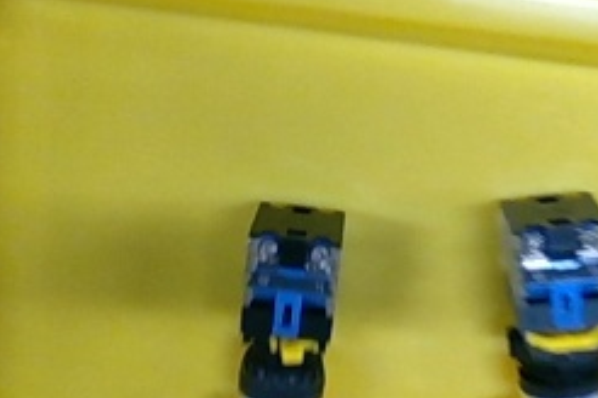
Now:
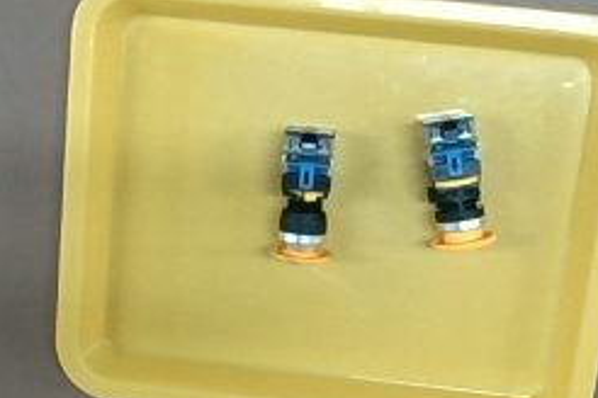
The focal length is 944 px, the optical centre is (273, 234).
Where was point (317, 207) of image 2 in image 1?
[306, 365]
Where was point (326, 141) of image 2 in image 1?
[326, 251]
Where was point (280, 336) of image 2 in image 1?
out of view
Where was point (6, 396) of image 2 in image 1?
out of view
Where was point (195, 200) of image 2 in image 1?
[98, 313]
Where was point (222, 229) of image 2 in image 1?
[145, 361]
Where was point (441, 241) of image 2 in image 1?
out of view
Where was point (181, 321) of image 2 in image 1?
out of view
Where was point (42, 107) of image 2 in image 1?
out of view
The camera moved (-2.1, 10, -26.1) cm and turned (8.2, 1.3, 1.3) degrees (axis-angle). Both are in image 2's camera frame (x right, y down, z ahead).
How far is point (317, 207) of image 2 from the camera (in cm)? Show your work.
Same point in image 1: (306, 365)
Lens distortion: small
With the camera's turn undone = (306, 365) rotated by (-8.2, -1.3, -1.3) degrees = (290, 506)
Shift in y = 506 - 207 = 299 px
Pixels from centre = 506 - 234 = 272 px
Depth = (focal length * move down - pixels from centre * move ahead) / shift = (944 * 10 - 272 * (-26.1)) / 299 = (9440 - (-7099.2)) / 299 = 16539.2 / 299 = 55.3 cm
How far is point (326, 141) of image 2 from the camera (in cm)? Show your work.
Same point in image 1: (326, 251)
Lens distortion: small
With the camera's turn undone = (326, 251) rotated by (-8.2, -1.3, -1.3) degrees = (307, 386)
Shift in y = 386 - 141 = 245 px
Pixels from centre = 386 - 234 = 152 px
Depth = (focal length * move down - pixels from centre * move ahead) / shift = (944 * 10 - 152 * (-26.1)) / 245 = (9440 - (-3967.2)) / 245 = 13407.2 / 245 = 54.7 cm
